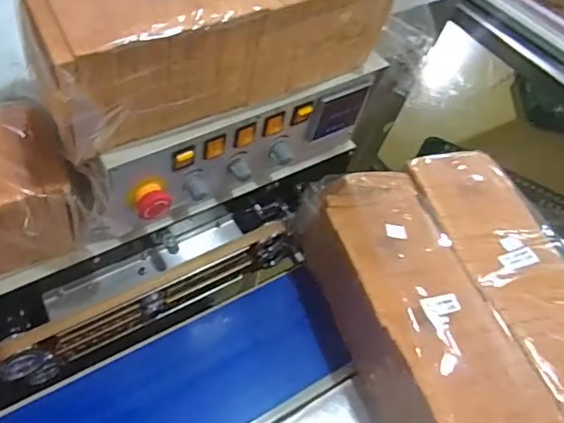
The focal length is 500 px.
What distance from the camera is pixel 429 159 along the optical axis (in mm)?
698

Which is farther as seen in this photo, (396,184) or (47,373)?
(396,184)

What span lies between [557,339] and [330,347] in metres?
0.24

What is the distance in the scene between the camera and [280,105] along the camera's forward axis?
52.9 cm

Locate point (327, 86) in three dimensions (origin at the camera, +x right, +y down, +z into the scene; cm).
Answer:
(4.8, -13.7, 55.0)

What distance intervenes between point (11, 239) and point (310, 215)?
0.37 meters

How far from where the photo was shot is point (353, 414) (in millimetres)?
618

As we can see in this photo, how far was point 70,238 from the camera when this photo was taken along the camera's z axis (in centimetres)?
51.3

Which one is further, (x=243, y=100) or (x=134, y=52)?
(x=243, y=100)

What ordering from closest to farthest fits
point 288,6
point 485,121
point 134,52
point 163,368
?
point 134,52, point 288,6, point 163,368, point 485,121

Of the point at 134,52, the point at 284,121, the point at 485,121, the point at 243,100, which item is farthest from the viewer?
the point at 485,121

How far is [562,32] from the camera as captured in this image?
1.14 metres

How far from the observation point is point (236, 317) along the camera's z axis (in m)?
0.68

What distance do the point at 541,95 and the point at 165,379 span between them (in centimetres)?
204.8

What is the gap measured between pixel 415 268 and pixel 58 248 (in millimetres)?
394

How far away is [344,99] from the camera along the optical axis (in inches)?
23.50

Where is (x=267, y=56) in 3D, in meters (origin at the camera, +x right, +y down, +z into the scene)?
(-0.013, -0.146, 0.462)

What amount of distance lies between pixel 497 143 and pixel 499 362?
1970mm

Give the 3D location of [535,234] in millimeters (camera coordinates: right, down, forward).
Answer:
(301, 24, 667)

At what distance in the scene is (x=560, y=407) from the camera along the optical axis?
1.814 ft

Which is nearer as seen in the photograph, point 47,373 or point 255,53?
point 255,53

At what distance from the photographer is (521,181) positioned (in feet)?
6.16

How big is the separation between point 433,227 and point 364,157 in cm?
49.1
